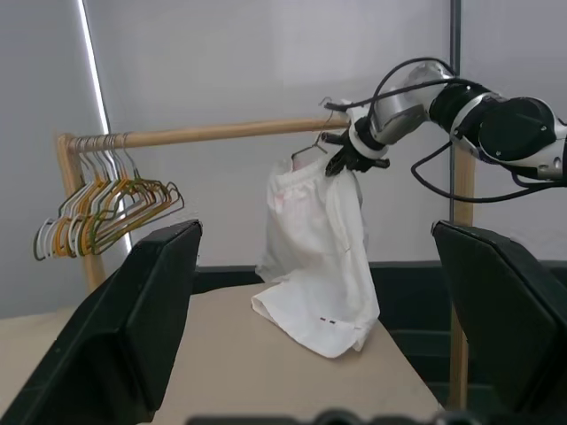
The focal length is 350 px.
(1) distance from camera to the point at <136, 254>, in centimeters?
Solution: 7.4 centimeters
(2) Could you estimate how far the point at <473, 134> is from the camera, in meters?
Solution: 0.377 meters
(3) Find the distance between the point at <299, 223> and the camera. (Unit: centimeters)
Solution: 64.4 centimeters
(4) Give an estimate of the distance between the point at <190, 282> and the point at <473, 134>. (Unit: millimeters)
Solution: 382 millimeters
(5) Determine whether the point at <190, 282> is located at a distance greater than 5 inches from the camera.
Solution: Nope
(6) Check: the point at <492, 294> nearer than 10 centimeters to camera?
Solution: Yep
